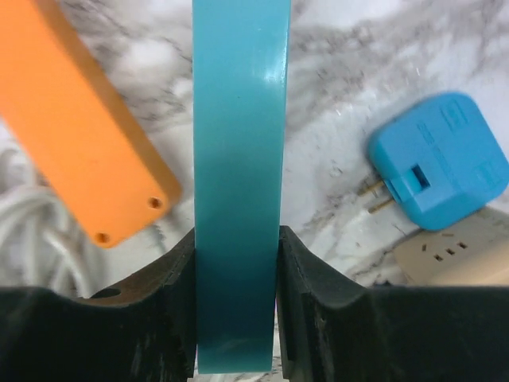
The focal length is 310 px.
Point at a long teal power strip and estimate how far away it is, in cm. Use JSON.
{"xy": [241, 35], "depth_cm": 9.8}
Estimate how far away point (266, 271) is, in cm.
11.8
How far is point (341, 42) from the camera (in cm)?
17.0
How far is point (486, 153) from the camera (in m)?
0.161
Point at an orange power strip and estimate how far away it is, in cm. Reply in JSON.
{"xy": [67, 115], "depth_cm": 15.6}
